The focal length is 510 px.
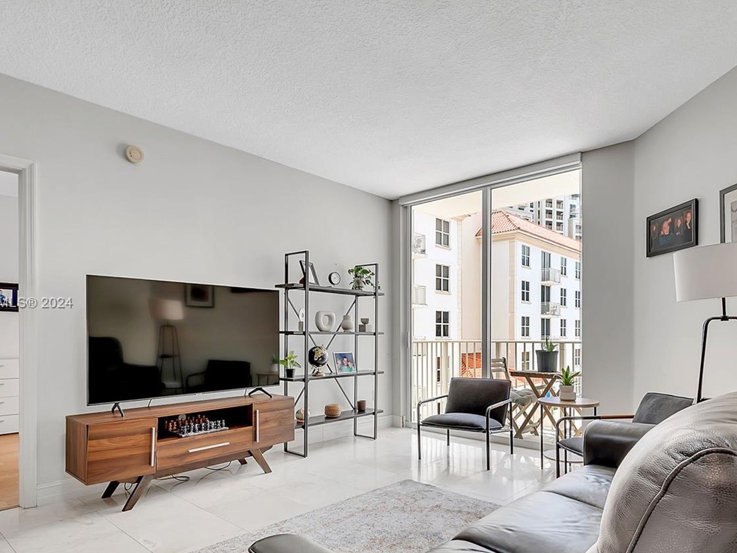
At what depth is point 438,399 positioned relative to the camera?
14.8ft

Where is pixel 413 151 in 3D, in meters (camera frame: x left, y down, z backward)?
(-0.40, -1.07, -4.48)

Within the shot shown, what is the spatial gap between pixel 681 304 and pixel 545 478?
1.56m

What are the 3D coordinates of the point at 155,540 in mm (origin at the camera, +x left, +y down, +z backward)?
(1112, 1381, -2673)

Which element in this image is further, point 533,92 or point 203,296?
point 203,296

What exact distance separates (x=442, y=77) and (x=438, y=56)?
0.24m

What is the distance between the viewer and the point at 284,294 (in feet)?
15.9

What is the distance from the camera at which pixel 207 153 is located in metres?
4.35

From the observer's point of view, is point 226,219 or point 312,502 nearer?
point 312,502

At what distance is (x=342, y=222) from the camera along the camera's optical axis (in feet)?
18.0

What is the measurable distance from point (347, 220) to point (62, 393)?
3076 mm

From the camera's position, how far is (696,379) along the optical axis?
3253mm

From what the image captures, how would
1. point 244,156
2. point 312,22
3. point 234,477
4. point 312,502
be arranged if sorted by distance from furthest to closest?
1. point 244,156
2. point 234,477
3. point 312,502
4. point 312,22

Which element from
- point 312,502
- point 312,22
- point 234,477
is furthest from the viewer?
point 234,477

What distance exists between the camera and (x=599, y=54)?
9.45 ft

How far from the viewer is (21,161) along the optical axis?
11.0ft

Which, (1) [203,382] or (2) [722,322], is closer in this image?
(2) [722,322]

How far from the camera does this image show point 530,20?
8.49 ft

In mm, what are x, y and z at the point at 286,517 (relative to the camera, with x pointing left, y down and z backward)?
(473, 1408, -2953)

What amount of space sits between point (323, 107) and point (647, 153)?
2.49 meters

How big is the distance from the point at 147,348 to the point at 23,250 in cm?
96

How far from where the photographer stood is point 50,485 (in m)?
3.30

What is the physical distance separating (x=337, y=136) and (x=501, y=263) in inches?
83.4
